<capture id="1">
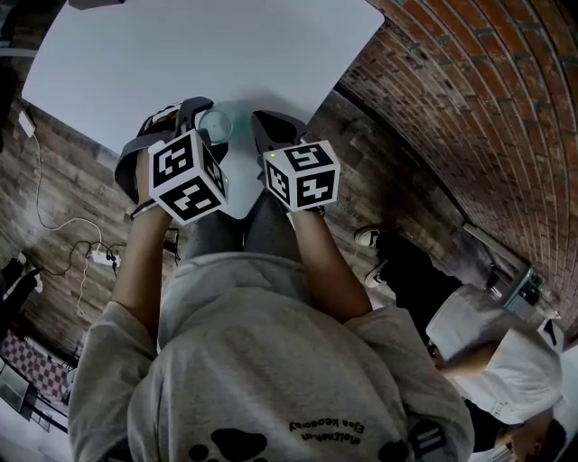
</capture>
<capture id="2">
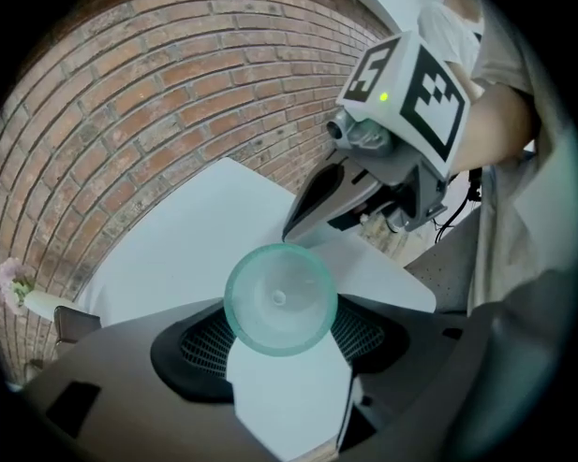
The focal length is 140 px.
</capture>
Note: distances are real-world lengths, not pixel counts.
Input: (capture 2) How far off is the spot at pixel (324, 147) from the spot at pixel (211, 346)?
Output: 35.2 inches
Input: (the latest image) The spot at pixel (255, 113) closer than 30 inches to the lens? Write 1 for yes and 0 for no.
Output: 1
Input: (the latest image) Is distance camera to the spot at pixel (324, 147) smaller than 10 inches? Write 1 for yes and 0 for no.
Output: 0
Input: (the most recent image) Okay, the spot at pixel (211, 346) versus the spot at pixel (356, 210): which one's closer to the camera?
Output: the spot at pixel (211, 346)
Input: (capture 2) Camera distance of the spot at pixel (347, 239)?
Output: 8.1 inches
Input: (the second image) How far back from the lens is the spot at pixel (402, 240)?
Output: 35.7 inches
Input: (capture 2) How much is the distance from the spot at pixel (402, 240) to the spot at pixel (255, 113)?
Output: 46.7 inches
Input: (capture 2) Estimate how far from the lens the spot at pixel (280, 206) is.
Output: 10.2 inches
